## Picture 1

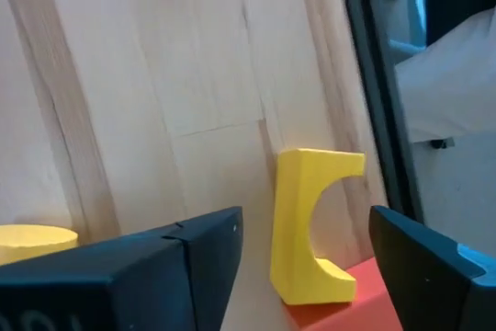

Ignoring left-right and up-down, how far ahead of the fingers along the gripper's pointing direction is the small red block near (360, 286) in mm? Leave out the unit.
10
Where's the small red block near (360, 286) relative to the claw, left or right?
right
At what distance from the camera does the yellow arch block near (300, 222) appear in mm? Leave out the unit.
115
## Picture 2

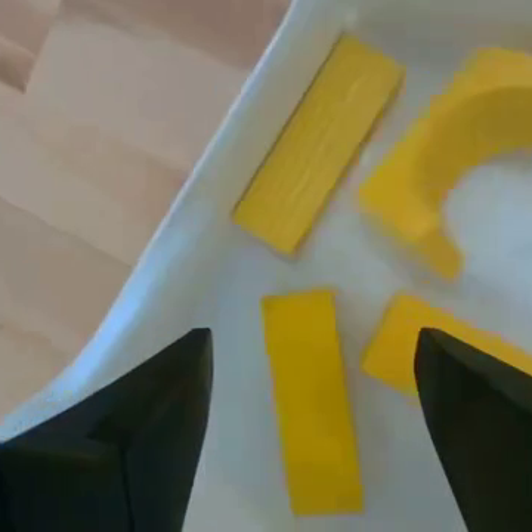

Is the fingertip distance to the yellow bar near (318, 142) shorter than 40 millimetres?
no
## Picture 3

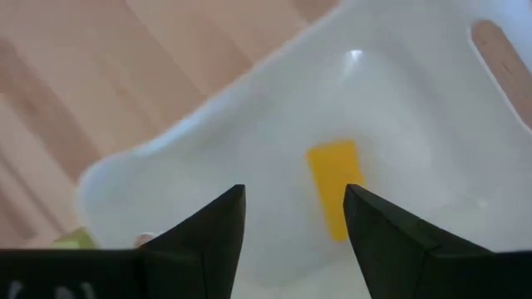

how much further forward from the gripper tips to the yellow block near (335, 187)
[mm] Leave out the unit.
68
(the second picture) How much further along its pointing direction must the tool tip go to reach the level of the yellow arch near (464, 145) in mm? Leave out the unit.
61
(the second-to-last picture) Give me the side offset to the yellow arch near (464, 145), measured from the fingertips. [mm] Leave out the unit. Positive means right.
51
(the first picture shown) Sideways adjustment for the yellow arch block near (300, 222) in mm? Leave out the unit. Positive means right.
-2
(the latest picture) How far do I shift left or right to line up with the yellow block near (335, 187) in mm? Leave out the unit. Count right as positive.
34
